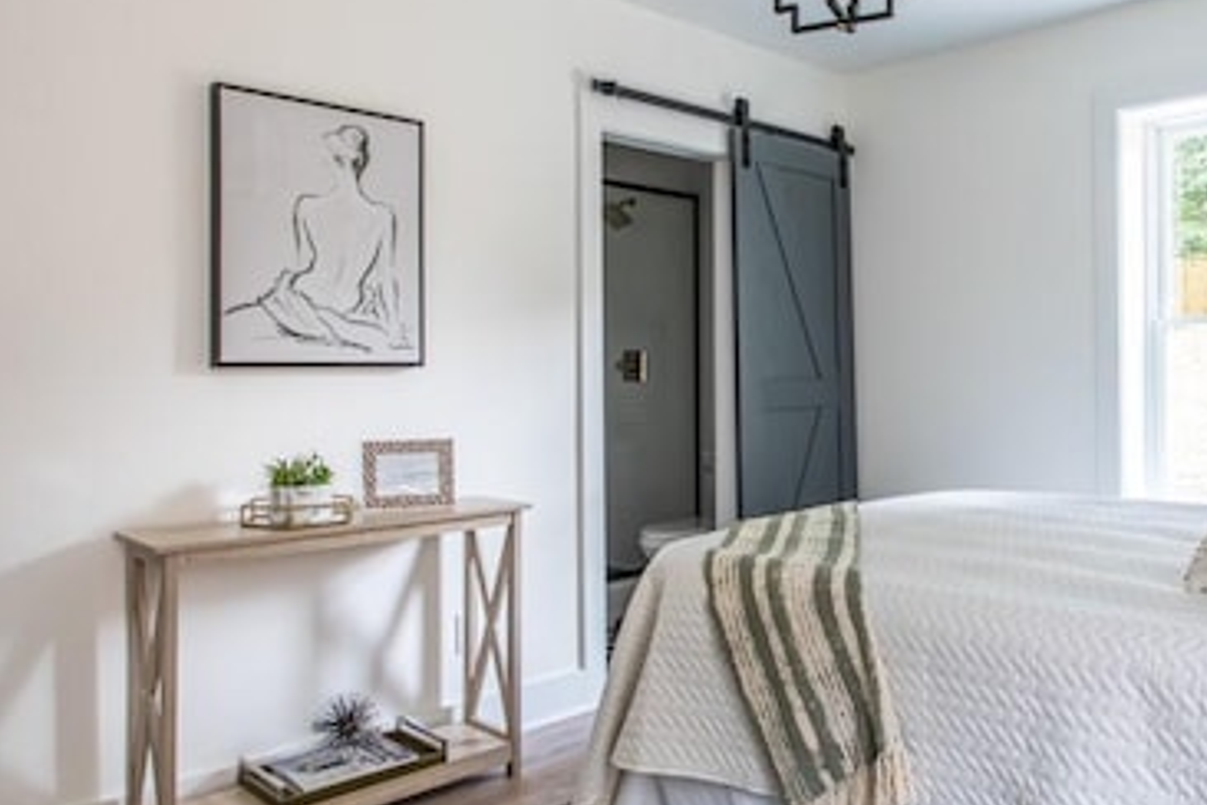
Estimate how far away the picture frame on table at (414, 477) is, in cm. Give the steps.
Edge pixels: (362, 472), (454, 472)
Actual size: about 27.3 cm
Size in pixels = 454 - 362 = 92 px
Focal length: about 1040 px
Depth = focal length * actual size / size in pixels = 1040 * 27.3 / 92 = 308.6 cm
